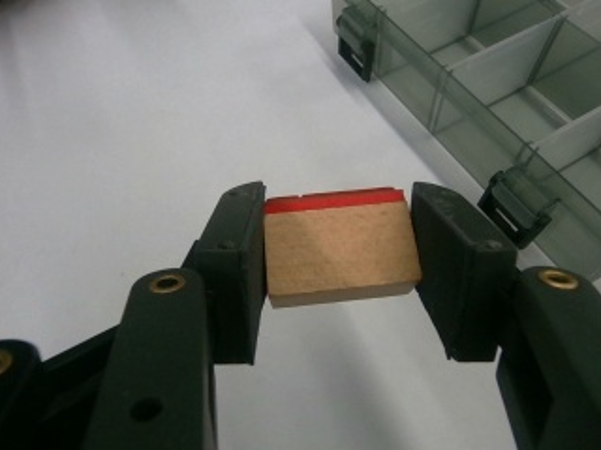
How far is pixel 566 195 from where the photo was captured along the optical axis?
0.14 meters

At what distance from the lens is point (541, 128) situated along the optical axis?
198mm

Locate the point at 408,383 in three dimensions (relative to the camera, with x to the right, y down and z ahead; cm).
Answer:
(4.0, 5.9, 15.1)

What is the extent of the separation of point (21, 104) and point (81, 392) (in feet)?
0.79

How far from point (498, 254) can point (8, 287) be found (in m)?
0.20

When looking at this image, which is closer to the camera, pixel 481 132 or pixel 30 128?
pixel 481 132

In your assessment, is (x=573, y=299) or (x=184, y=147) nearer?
(x=573, y=299)

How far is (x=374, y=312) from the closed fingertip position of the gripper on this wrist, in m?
0.06

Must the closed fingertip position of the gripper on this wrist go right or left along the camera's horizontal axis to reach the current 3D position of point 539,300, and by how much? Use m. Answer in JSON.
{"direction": "right", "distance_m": 0.027}

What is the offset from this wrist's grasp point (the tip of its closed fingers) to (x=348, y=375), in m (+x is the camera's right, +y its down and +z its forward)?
(0.007, 0.051, 0.042)

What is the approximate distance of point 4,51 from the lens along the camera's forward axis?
10.45 inches

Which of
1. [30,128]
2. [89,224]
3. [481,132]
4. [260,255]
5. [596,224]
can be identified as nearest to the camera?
[260,255]

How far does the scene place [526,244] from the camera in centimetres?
16.4

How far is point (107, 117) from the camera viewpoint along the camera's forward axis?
230 mm

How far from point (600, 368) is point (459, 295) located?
26mm

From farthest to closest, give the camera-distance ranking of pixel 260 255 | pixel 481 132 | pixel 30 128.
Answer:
1. pixel 30 128
2. pixel 481 132
3. pixel 260 255

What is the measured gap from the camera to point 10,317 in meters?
0.18

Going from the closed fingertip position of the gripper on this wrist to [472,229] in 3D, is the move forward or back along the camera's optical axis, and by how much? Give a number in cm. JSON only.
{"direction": "back", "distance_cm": 3.6}

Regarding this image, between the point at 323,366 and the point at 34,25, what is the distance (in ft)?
0.96

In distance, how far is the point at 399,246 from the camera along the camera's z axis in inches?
3.71

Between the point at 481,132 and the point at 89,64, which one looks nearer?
the point at 481,132

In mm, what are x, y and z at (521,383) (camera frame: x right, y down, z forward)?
(37, 26, 66)

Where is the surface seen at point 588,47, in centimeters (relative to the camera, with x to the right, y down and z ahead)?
(12.4, -7.6, 17.1)

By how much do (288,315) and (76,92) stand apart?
0.19 metres

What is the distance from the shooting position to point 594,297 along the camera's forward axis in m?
0.06

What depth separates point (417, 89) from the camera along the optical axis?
0.622ft

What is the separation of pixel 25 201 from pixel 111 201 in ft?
0.15
